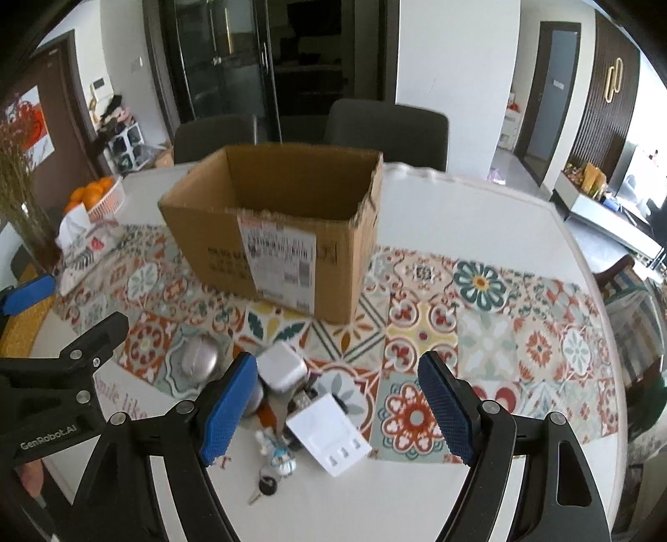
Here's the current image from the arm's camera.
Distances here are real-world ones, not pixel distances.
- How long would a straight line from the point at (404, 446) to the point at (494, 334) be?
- 189 mm.
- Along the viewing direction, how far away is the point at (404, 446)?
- 225 mm.
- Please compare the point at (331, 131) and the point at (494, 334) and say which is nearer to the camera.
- The point at (494, 334).
